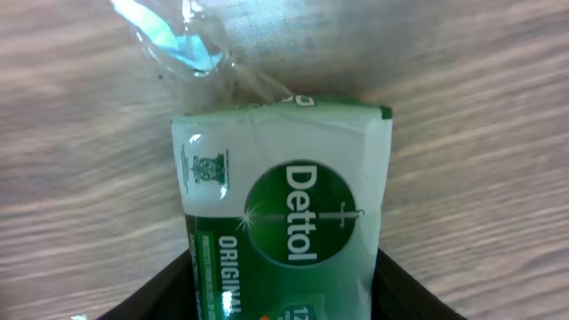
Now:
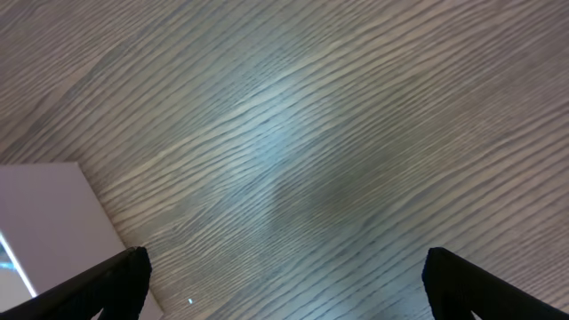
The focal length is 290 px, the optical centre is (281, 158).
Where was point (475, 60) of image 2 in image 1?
out of view
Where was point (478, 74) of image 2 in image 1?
out of view
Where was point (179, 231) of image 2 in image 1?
[72, 161]
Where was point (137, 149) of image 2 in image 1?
out of view
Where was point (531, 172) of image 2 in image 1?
out of view
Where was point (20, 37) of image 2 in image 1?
out of view
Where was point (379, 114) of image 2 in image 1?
out of view
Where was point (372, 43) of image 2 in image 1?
out of view
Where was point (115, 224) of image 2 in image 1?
out of view
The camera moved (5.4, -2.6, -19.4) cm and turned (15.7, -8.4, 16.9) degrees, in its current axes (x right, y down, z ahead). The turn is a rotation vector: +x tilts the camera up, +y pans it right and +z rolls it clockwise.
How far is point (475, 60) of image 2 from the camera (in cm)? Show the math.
In image 1: out of view, so can't triangulate
Depth ≈ 27.6 cm
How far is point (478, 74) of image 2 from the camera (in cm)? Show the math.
In image 1: out of view, so can't triangulate
Depth ≈ 27.6 cm
